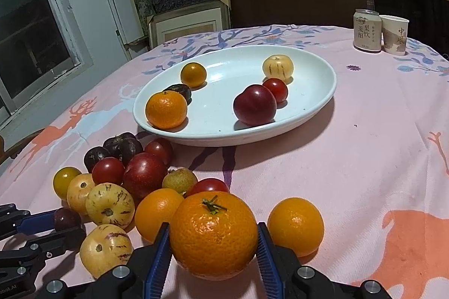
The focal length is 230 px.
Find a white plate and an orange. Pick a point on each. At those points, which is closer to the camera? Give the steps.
White plate: pixel (212, 123), depth ≈ 25.2 cm
Orange: pixel (212, 226), depth ≈ 10.0 cm
Depths: 10.0 < 25.2
Answer: orange
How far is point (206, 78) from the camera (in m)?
0.33
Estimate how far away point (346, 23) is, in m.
0.94
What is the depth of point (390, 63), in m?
0.31
